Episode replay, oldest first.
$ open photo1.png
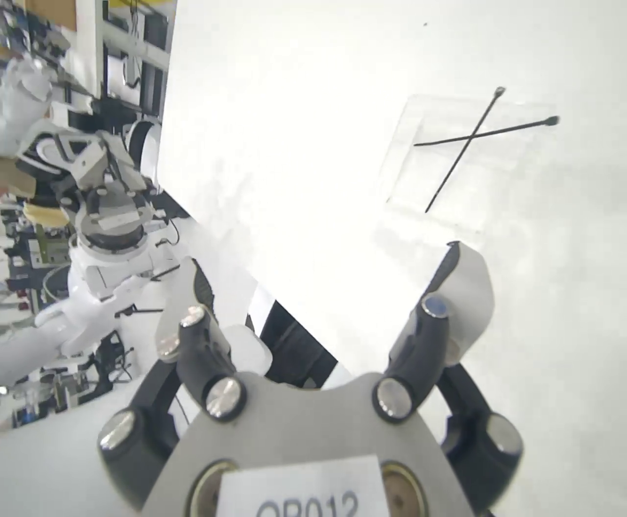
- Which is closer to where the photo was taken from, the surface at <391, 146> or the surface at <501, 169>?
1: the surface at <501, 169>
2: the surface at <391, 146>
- 1: the surface at <501, 169>
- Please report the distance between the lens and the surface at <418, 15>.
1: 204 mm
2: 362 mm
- 1: 204 mm
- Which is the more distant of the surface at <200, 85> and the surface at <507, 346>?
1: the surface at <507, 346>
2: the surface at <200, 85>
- 2: the surface at <200, 85>
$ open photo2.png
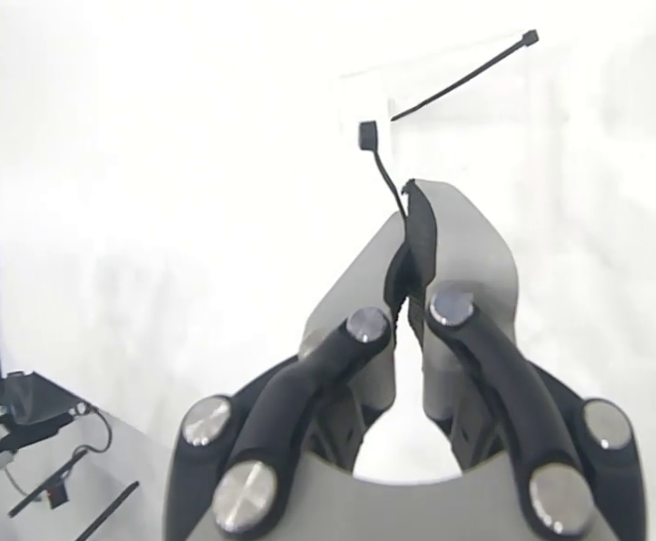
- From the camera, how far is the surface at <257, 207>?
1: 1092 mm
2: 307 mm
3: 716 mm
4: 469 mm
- 2: 307 mm
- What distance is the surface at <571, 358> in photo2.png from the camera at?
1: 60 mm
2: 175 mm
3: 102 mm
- 2: 175 mm
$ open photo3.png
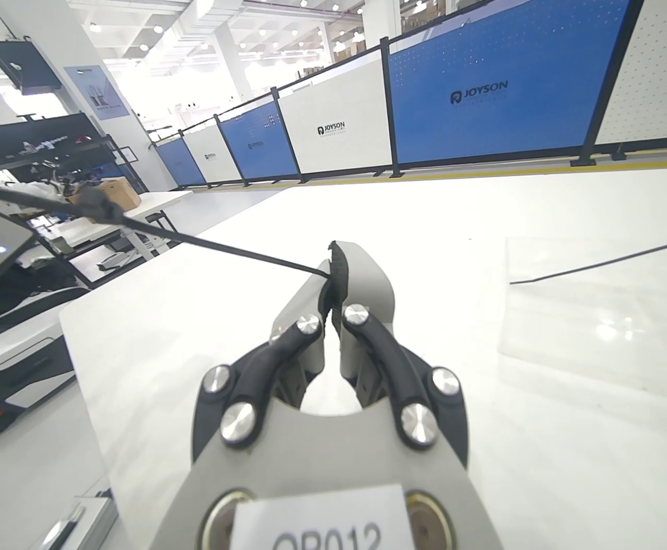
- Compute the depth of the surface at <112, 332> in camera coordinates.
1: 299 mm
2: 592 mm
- 1: 299 mm
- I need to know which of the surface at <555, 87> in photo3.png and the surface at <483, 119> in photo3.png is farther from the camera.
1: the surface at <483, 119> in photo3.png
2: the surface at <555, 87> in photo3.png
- 1: the surface at <483, 119> in photo3.png
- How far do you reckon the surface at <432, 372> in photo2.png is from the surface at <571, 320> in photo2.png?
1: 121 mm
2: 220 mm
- 1: 121 mm
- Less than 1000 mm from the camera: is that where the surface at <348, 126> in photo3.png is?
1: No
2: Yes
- 1: No
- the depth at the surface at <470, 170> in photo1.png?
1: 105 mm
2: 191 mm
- 2: 191 mm
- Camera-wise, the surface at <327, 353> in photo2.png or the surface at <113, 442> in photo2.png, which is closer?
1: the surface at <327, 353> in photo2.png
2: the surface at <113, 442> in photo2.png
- 1: the surface at <327, 353> in photo2.png
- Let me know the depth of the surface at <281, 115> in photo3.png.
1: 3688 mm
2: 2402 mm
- 2: 2402 mm
